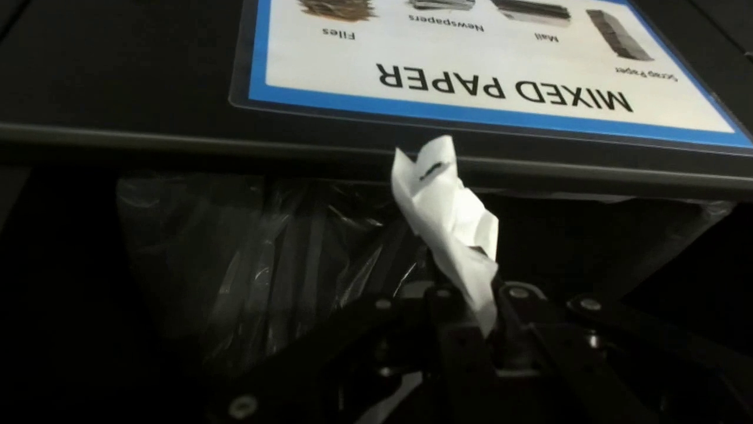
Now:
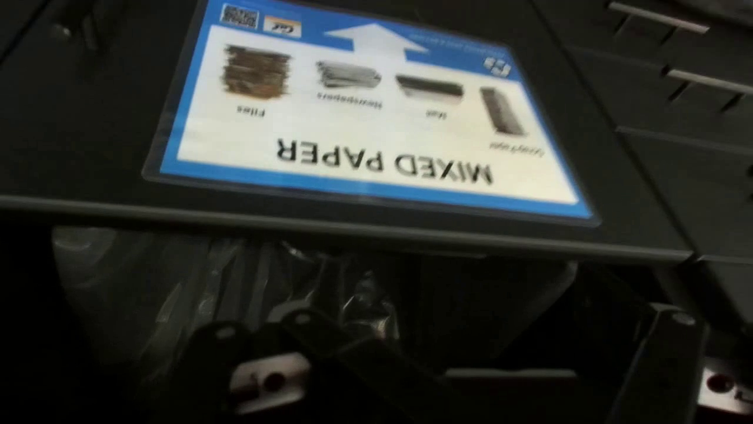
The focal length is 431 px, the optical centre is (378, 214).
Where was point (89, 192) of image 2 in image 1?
[170, 123]
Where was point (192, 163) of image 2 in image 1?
[284, 89]
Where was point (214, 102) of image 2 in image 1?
[295, 23]
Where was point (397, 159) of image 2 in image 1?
[518, 85]
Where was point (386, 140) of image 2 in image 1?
[498, 65]
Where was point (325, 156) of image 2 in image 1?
[435, 82]
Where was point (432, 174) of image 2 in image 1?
[561, 102]
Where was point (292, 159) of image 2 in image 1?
[398, 85]
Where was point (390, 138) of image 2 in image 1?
[502, 63]
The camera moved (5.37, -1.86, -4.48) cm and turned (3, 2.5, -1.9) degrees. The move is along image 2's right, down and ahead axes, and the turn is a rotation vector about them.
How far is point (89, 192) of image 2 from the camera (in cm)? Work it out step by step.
Same point in image 1: (170, 123)
Lens distortion: small
With the camera's turn undone = (170, 123) rotated by (-3, -2.5, 1.9) degrees = (151, 137)
Shift in x = 151 - 89 = 62 px
Pixels from centre = 151 - 378 = -227 px
Depth = (focal length × move right - pixels from centre × move ahead) / shift = (431 × 5.37 - (-227) × (-4.48)) / 62 = (2314.47 - 1016.96) / 62 = 1297.51 / 62 = 20.9 cm
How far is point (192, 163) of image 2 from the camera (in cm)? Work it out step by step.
Same point in image 1: (284, 89)
Lens distortion: small
With the camera's turn undone = (284, 89) rotated by (-3, -2.5, 1.9) degrees = (269, 109)
Shift in x = 269 - 192 = 77 px
Pixels from centre = 269 - 378 = -109 px
Depth = (focal length × move right - pixels from centre × move ahead) / shift = (431 × 5.37 - (-109) × (-4.48)) / 77 = (2314.47 - 488.32) / 77 = 1826.15 / 77 = 23.7 cm
